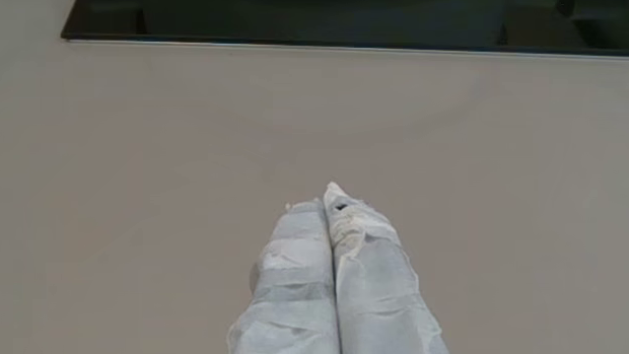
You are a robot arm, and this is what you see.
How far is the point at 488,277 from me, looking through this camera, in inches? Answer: 10.9 inches
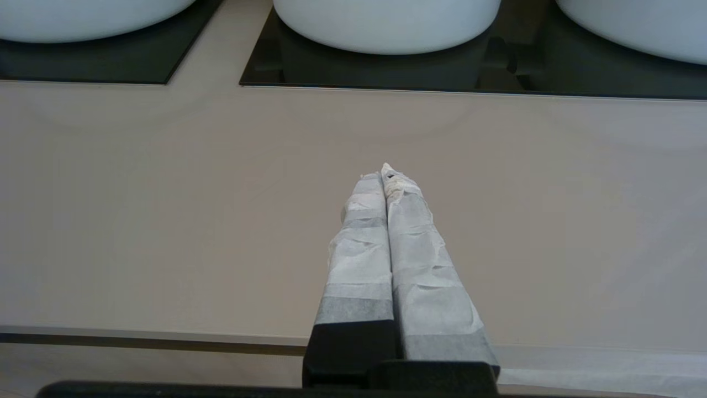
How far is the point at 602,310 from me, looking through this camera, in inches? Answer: 9.0 inches
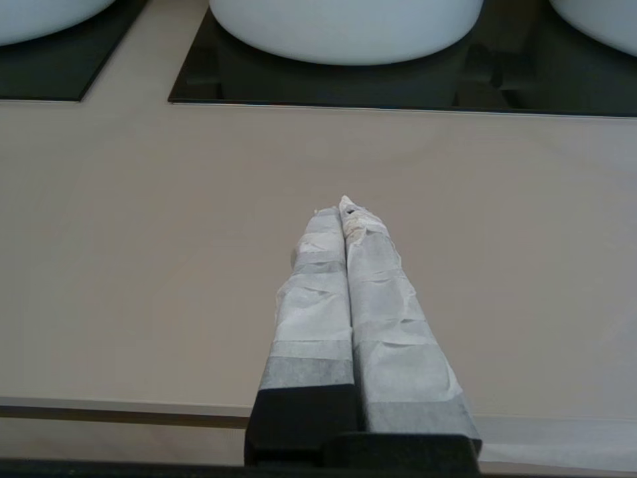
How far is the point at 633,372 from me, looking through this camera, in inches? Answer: 9.1 inches
